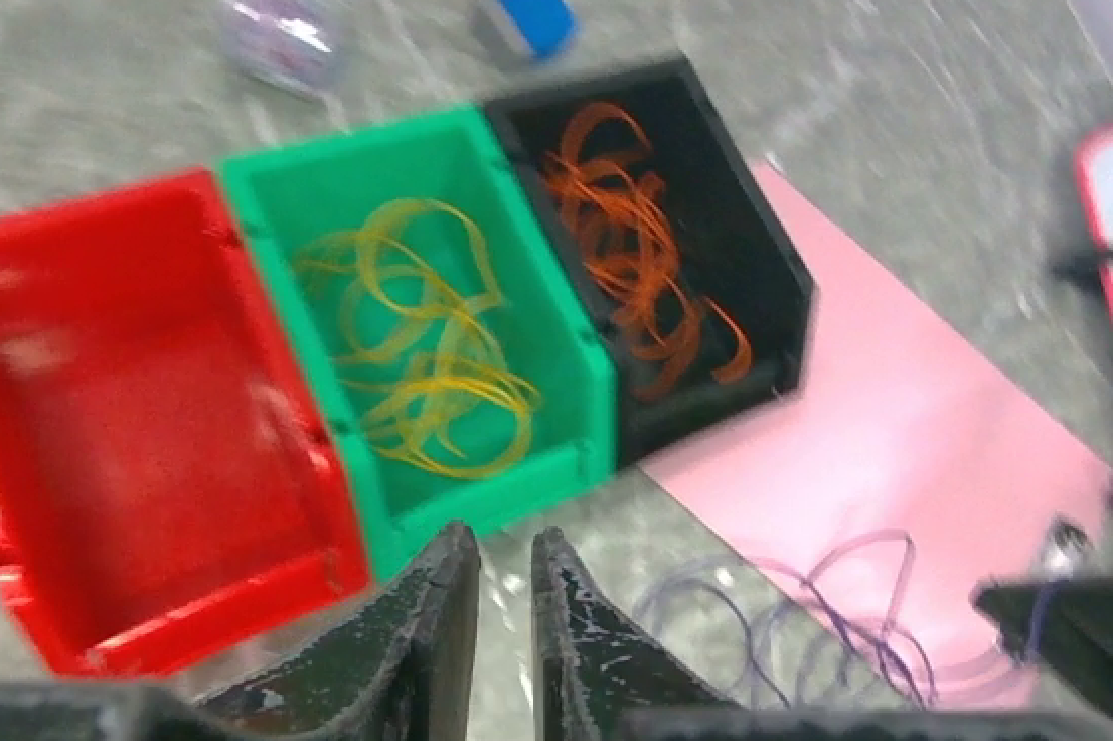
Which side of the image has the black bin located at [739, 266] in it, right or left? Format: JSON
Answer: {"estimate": "right"}
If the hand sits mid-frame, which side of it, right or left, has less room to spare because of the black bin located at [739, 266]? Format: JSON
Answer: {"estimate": "right"}
